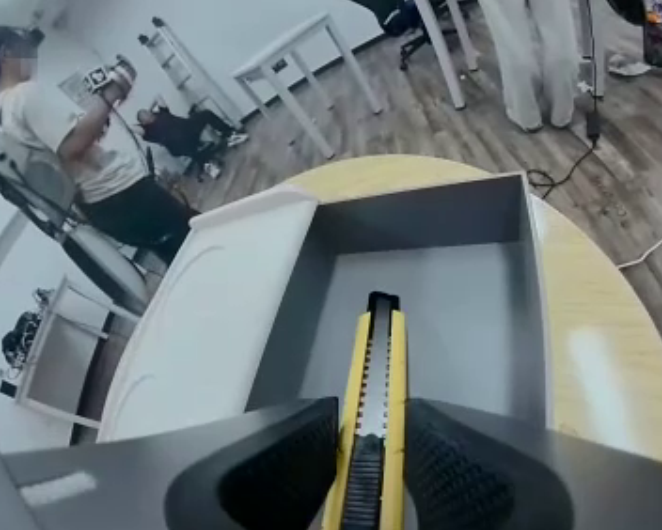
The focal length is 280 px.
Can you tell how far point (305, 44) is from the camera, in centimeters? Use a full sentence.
The camera sees point (305, 44) at a depth of 270.7 cm.
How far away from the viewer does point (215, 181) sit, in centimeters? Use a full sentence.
The range from the camera to point (215, 181) is 271.7 cm.
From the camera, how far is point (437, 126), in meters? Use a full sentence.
The camera is separated from point (437, 126) by 1.297 m.
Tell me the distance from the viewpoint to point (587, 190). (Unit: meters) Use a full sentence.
In this image, the depth of point (587, 190) is roughly 0.693 m.
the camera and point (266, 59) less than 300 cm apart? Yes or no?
yes
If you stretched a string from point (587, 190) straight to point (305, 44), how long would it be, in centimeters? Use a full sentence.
A string stretched from point (587, 190) to point (305, 44) would measure 320.6 cm.
